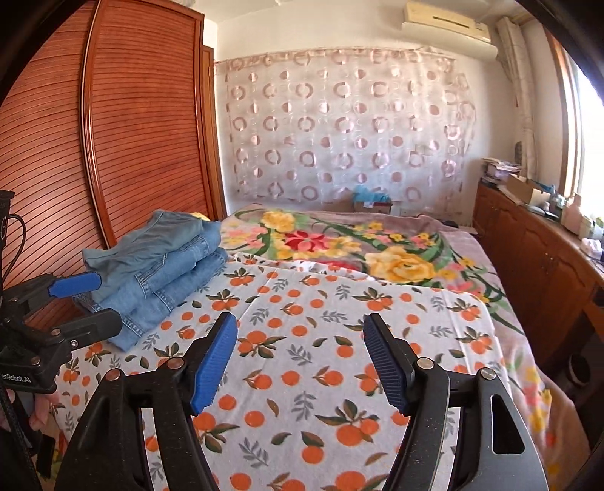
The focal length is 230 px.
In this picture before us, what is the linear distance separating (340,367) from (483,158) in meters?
2.202

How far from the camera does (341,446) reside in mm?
221

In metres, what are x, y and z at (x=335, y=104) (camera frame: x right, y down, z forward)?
(0.312, -1.348, 1.754)

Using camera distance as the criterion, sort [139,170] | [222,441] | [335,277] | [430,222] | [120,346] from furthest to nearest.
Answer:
[430,222] > [139,170] > [335,277] > [120,346] > [222,441]

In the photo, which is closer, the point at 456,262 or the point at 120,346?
the point at 120,346

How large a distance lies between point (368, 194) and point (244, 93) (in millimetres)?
1515

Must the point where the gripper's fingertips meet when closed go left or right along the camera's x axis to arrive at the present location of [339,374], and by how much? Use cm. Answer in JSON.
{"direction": "right", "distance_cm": 5.7}

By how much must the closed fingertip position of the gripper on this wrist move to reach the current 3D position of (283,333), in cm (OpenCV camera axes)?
(-2.5, 8.0, 25.7)

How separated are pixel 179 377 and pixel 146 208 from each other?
3.641 feet

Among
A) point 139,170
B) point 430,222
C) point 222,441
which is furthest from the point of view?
point 430,222

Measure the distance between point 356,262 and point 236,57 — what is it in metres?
2.236

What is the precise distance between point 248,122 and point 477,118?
212.0cm

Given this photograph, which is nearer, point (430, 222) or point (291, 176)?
point (430, 222)

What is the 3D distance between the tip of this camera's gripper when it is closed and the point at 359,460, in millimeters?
214

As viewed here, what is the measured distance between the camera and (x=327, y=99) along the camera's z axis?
1745 millimetres

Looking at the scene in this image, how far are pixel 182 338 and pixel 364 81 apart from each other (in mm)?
2172

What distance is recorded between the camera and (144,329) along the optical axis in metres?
0.377

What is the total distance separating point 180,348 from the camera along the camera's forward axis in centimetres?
35.5

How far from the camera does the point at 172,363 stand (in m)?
0.078

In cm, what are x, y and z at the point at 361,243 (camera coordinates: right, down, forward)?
(32.0, -9.2, 120.4)

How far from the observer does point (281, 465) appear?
203 mm

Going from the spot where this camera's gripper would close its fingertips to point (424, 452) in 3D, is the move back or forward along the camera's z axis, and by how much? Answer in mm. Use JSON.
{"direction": "back", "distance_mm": 88}

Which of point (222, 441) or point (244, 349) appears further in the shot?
point (244, 349)

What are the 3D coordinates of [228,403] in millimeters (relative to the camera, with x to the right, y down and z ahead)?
(-93, 189, 277)

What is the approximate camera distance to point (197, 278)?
48.7cm

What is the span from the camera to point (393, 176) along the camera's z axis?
6.352 ft

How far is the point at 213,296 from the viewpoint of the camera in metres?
0.473
